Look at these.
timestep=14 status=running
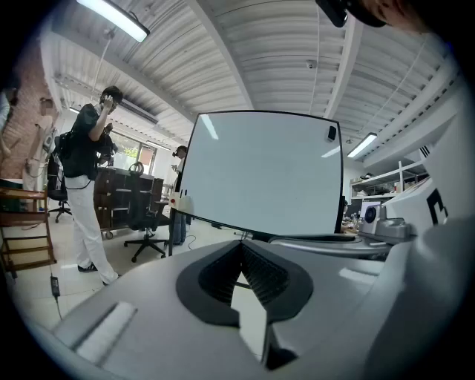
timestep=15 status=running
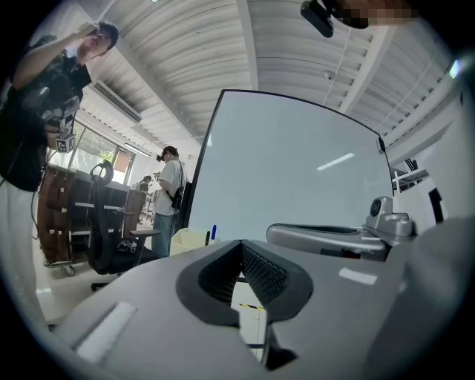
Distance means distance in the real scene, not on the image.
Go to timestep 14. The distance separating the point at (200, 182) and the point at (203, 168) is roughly 11 centimetres.
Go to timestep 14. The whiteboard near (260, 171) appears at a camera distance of 71 centimetres.
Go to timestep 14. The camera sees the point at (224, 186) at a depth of 76 centimetres.
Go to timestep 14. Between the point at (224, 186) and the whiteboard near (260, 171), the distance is 25 centimetres.
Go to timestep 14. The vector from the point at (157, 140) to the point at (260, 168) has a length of 525 centimetres.
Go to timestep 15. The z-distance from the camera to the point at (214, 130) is 46 centimetres.
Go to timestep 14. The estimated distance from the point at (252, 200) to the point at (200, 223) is 274 centimetres.
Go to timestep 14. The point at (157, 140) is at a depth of 399 centimetres.
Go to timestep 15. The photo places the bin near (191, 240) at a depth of 32 centimetres.
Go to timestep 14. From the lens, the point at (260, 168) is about 72 centimetres away.
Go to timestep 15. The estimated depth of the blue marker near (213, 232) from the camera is 32 centimetres.
